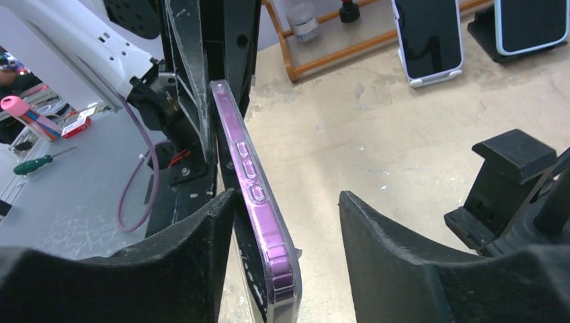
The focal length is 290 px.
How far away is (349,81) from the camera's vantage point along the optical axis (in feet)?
1.656

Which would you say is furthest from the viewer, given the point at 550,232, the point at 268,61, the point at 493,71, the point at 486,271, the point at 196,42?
the point at 268,61

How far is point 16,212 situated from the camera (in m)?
0.619

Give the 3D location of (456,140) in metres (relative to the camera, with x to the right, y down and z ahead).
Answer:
(0.204, -0.031, 0.356)

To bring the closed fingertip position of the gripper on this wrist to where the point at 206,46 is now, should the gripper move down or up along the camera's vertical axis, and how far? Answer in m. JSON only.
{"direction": "up", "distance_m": 0.098}

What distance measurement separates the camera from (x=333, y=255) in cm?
32.2

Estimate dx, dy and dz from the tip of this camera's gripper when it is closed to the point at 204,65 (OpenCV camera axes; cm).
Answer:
(-5.5, -8.1, 4.1)

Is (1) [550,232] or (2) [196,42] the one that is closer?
(2) [196,42]

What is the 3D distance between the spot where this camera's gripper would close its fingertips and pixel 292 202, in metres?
0.238

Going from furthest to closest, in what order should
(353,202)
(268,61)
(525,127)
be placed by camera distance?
(268,61), (525,127), (353,202)

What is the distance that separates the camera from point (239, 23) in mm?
192

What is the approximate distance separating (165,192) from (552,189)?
0.483 metres

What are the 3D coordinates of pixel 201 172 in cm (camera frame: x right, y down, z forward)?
(-14.5, 1.0, 47.4)

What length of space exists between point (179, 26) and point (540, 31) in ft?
1.425

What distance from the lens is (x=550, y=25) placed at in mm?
361

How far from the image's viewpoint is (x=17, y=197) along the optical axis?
65.9cm

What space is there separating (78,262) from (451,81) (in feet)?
1.578

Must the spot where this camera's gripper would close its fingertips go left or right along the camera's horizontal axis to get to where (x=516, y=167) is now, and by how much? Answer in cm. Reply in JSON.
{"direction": "right", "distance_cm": 10.3}

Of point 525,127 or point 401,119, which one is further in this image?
point 401,119

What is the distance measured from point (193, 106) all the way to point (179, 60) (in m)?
0.035

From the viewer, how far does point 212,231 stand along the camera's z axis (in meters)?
0.103

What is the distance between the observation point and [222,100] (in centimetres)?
15.6

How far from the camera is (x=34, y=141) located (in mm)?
969

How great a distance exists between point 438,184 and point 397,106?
146 mm

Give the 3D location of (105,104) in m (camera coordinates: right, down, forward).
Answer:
(-0.521, -0.174, 0.817)

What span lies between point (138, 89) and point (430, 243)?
1.436ft

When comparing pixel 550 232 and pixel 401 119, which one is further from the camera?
pixel 401 119
